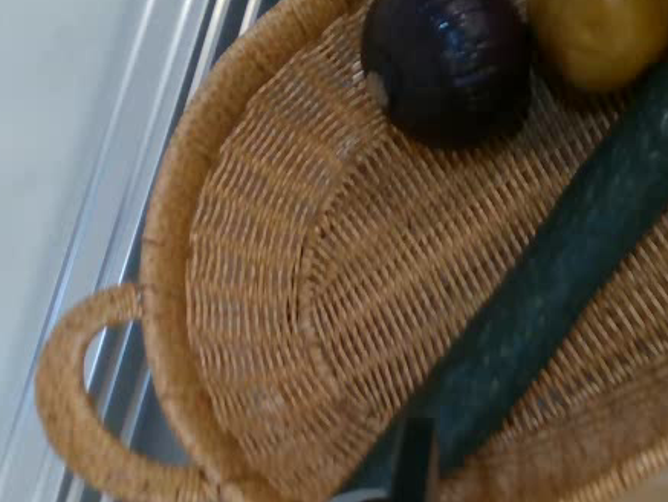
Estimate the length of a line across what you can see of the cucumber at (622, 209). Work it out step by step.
Real size: about 3.7 cm
Edge pixels: (576, 175), (649, 229)
Size in the image = sqrt((649 - 576)^2 + (229 - 175)^2) = 91 px
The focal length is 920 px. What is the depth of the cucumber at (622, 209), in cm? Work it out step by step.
Depth = focal length * real size / size in the image = 920 * 3.7 / 91 = 37.4 cm
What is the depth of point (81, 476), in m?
0.374
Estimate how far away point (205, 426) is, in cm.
40.8
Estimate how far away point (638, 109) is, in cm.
38.3
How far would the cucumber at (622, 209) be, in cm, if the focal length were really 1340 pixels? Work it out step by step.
Depth = focal length * real size / size in the image = 1340 * 3.7 / 91 = 54.5 cm
